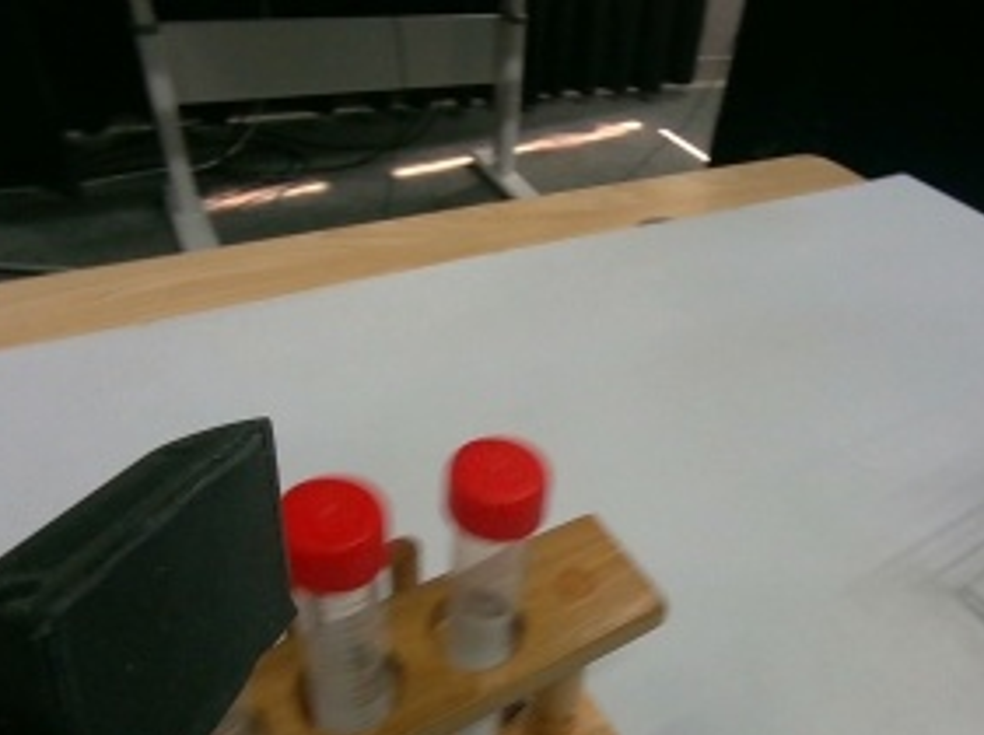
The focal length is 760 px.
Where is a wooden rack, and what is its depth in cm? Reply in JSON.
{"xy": [593, 603], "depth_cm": 18.6}
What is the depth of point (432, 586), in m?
0.18
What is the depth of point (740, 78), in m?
1.53
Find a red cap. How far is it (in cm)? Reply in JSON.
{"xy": [330, 505], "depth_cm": 13.8}
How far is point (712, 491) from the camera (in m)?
0.34
